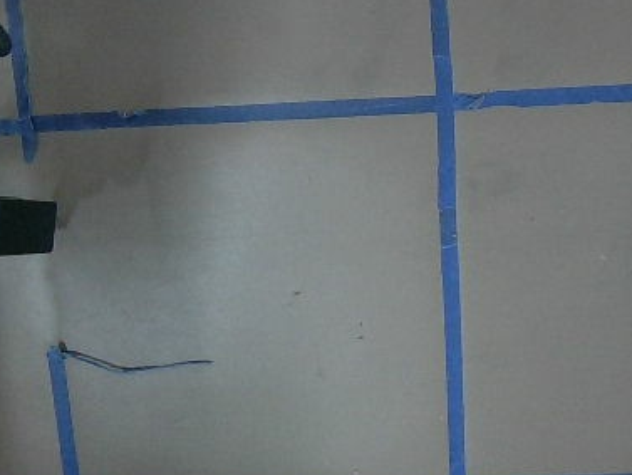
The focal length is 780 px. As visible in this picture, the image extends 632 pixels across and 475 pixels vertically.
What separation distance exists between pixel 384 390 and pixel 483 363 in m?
0.063

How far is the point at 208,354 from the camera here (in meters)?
0.493

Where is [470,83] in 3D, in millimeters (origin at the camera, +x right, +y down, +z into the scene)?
(88, -88, 439)

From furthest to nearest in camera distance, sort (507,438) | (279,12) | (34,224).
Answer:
(507,438), (279,12), (34,224)

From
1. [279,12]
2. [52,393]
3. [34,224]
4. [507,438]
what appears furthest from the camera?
[52,393]

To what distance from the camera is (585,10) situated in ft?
1.385

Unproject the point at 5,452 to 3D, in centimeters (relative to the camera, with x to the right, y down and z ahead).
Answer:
(-19.6, 13.7, 52.5)

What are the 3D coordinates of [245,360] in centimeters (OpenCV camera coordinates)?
(-4.3, 7.5, 49.1)

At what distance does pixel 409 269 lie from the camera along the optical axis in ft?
1.526

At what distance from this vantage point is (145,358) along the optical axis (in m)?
0.499

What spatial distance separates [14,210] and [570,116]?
0.980ft

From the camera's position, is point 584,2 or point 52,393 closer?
point 584,2

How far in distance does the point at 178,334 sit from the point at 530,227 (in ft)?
0.736

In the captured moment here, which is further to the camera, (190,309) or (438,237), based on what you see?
(190,309)

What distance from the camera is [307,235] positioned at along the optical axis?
0.470m

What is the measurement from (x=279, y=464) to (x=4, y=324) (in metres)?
0.191

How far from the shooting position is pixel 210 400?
49.9 cm

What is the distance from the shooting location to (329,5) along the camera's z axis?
442 mm

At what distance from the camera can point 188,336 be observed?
493mm

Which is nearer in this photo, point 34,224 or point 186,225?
point 34,224

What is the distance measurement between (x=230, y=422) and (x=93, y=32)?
0.248 meters

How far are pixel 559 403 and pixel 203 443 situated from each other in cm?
22.4

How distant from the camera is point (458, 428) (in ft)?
1.578
